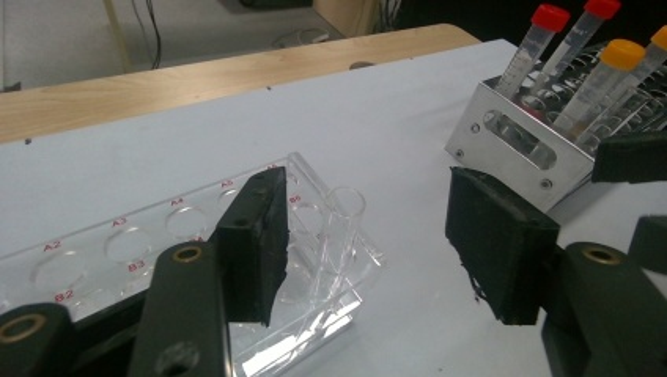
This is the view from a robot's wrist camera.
Operator: Looking at this photo, what's the depth of the metal rack at x=519, y=145?
Robot: ~0.268 meters.
Operator: How far from the camera would you say the spot at pixel x=312, y=354 is?
Robot: ~0.188 meters.
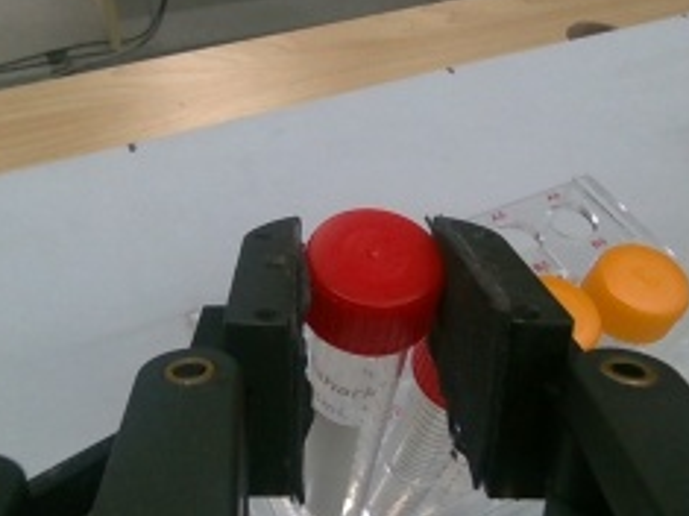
Operator: Looking at this photo, what's the depth of the red-capped tube at x=367, y=288?
Robot: ~0.099 meters.
Operator: How far from the camera would you say the spot at pixel x=101, y=362 is?
Robot: ~0.250 meters.
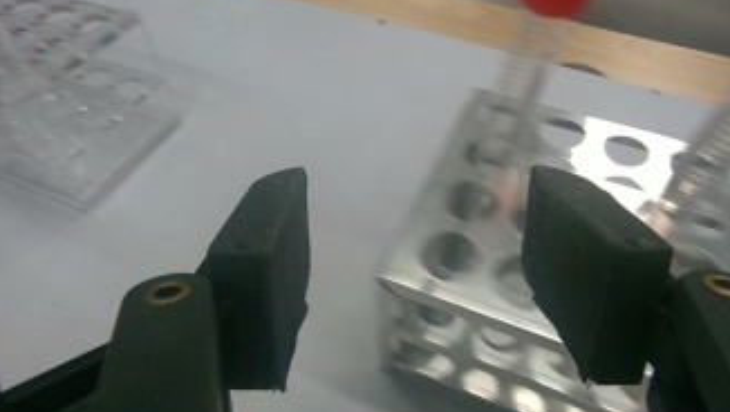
Operator: Looking at this photo, what's the depth of the perforated metal tube rack at x=513, y=312?
Robot: ~0.137 meters.
Operator: How far from the camera would you say the spot at pixel x=354, y=410 is?
Robot: ~0.192 meters.
